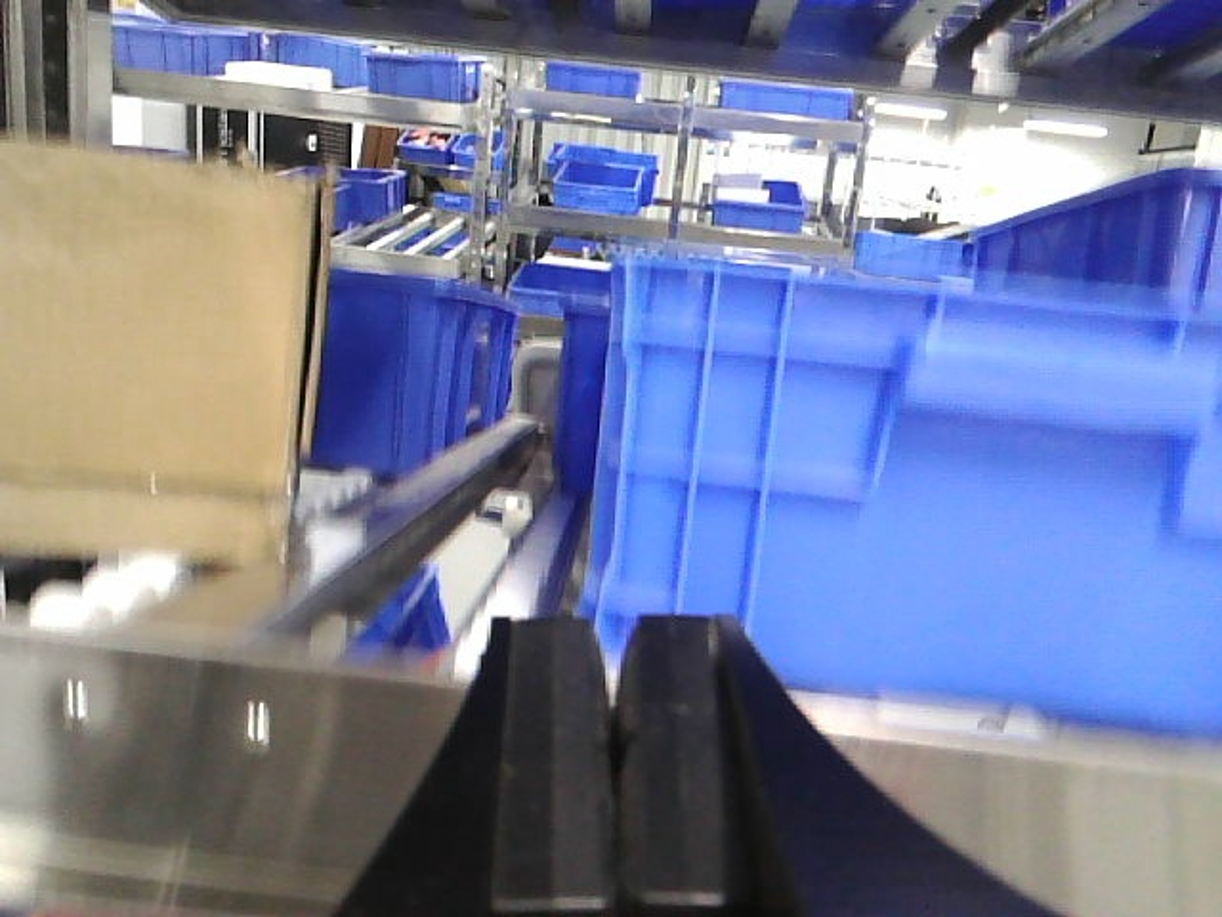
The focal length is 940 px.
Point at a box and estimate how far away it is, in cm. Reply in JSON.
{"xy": [159, 276], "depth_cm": 43.7}
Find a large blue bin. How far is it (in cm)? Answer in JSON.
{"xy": [944, 491], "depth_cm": 34.9}
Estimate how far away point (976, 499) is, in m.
0.35
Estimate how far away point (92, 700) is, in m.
0.29
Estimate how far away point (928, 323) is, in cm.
33.4
